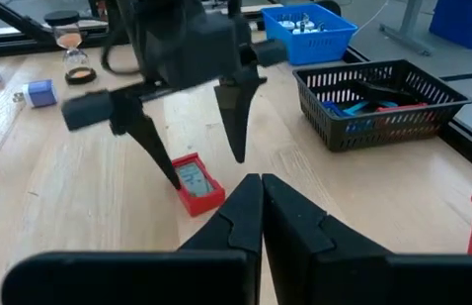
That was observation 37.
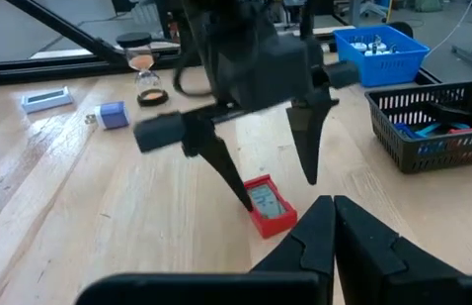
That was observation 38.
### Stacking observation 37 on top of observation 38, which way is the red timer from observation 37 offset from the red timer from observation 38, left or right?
left

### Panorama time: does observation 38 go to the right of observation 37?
no

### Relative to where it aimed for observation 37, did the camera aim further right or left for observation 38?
left

